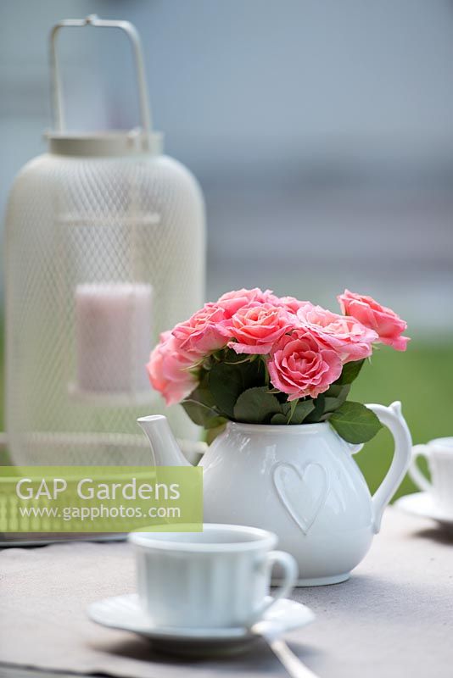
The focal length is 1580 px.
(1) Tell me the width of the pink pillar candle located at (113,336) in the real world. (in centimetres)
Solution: 7.5 centimetres, roughly.
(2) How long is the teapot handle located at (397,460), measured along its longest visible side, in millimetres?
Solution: That's around 107 millimetres.
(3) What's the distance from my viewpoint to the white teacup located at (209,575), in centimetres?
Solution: 103.4 centimetres, roughly.
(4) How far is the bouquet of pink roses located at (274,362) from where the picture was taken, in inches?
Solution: I'd say 47.1 inches.
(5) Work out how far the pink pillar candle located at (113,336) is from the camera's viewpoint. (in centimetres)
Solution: Somewhere near 159.9 centimetres.
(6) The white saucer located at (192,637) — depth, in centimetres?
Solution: It's about 102.8 centimetres away.
